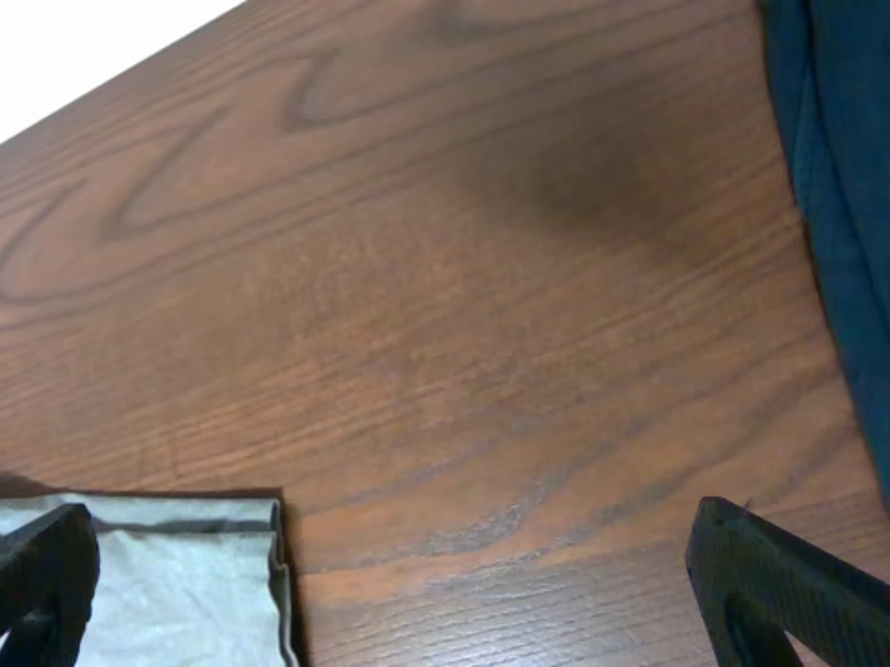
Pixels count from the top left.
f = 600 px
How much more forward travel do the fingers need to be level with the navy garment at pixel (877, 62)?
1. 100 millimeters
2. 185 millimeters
2. 185 millimeters
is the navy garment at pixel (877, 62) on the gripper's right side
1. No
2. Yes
2. Yes
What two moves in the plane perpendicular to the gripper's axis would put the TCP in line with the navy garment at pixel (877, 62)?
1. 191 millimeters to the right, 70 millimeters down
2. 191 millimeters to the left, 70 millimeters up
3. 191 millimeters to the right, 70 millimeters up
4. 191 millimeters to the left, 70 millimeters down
3. 191 millimeters to the right, 70 millimeters up
